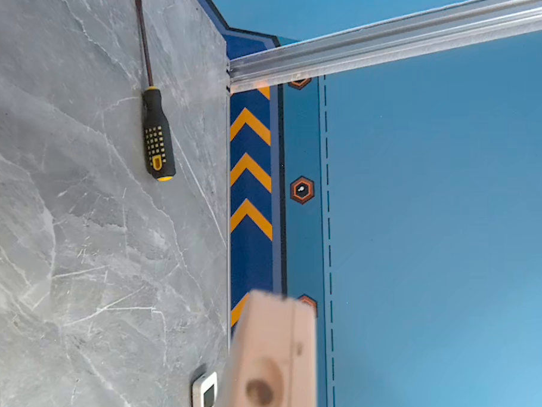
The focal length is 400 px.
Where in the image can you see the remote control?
(206, 403)

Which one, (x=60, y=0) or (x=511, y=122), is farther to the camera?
(x=511, y=122)

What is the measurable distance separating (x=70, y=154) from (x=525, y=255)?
0.625 m

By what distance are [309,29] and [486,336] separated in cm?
52.6

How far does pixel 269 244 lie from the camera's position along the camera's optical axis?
0.745m

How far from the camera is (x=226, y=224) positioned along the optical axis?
65.7cm

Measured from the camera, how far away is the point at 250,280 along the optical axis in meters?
0.744

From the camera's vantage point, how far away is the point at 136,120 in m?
0.425

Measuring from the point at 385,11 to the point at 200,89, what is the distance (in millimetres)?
315

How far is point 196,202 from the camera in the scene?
55.2 centimetres

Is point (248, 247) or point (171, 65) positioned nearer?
point (171, 65)

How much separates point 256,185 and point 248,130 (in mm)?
104

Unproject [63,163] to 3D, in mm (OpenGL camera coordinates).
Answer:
(-176, 32, -316)

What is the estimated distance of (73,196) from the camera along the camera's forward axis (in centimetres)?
32.3

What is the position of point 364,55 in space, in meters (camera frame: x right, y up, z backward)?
(0.147, 0.228, -0.734)

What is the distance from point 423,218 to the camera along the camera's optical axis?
0.683m

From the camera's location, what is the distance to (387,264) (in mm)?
686

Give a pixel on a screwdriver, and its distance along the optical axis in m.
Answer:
[156,132], 0.431 m
